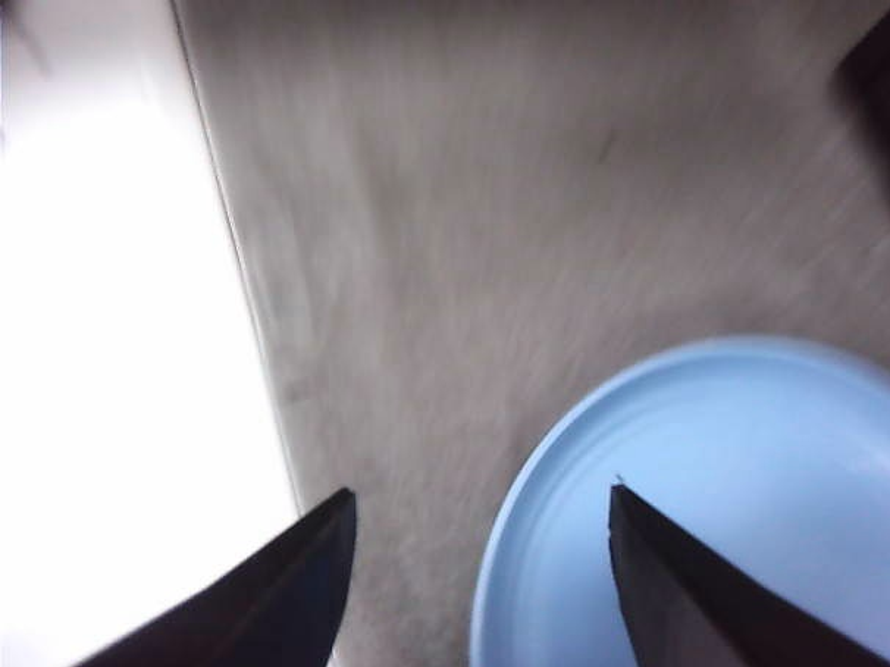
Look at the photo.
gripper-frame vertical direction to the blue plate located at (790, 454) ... down
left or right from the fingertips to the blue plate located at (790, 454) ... right
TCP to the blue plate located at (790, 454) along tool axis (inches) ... 4.4
